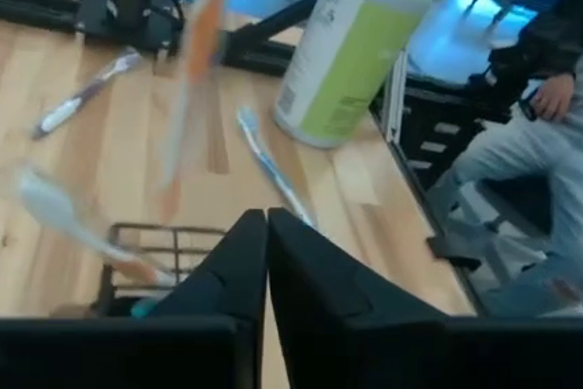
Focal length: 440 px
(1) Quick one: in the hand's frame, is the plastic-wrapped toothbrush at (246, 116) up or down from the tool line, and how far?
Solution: It's 9.4 cm down in the gripper's frame.
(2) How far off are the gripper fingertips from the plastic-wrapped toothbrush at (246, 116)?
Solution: 43.6 cm away.
